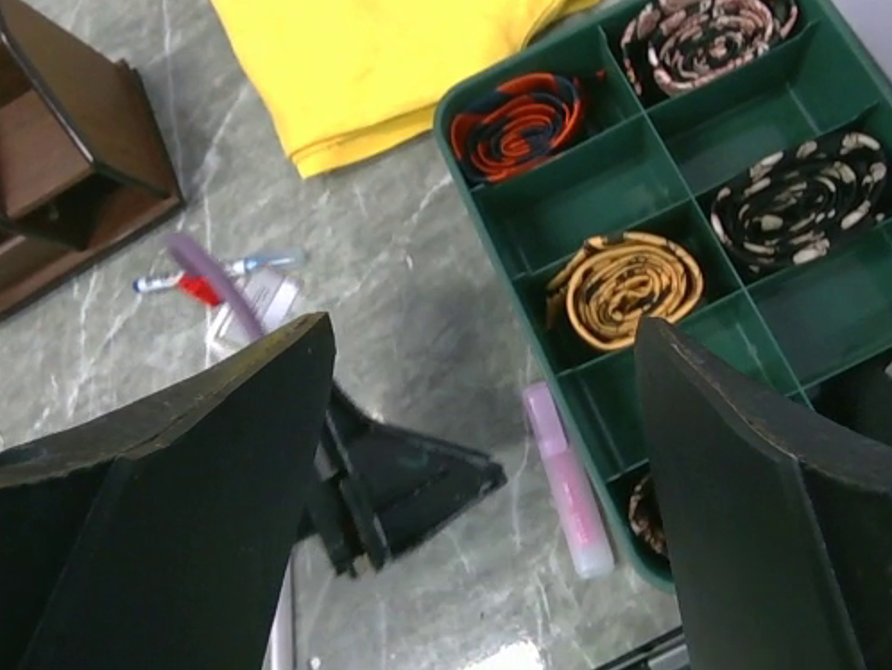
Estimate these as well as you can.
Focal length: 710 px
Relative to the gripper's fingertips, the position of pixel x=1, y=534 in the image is lower.
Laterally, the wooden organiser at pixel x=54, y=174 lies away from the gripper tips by 295mm to the left.
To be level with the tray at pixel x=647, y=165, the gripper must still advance 264mm.
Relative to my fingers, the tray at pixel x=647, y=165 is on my right.
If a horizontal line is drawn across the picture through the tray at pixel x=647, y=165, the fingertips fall below it.
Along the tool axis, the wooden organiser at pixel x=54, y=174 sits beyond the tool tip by 248mm.
